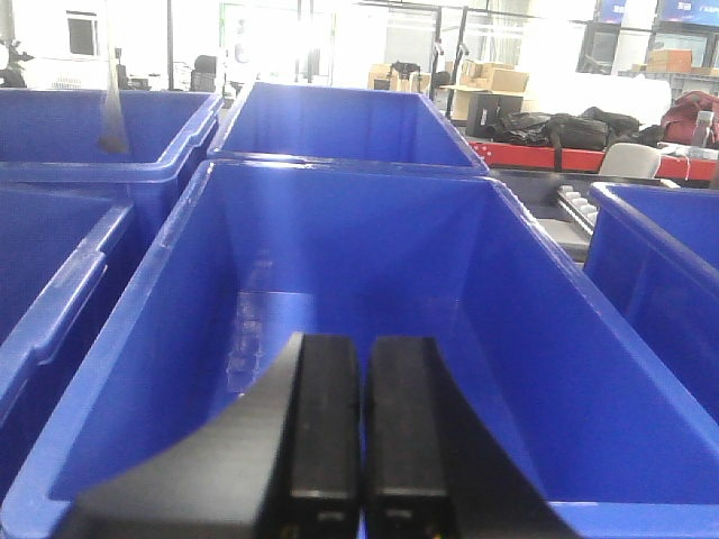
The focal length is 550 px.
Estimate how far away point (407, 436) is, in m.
0.083
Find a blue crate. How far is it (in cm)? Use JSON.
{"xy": [51, 129], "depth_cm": 82.7}
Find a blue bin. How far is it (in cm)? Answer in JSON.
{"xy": [278, 122], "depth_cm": 107.7}
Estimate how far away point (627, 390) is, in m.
0.368
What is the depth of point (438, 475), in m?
0.074
